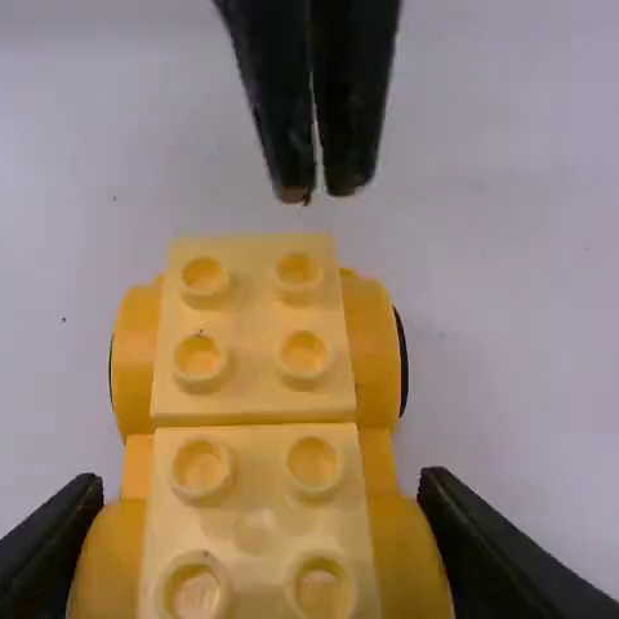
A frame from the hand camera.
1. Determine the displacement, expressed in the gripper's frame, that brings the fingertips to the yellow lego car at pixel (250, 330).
0.1 inches left, 1.2 inches up, 0.3 inches forward
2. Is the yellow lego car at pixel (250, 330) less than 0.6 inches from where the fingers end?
no
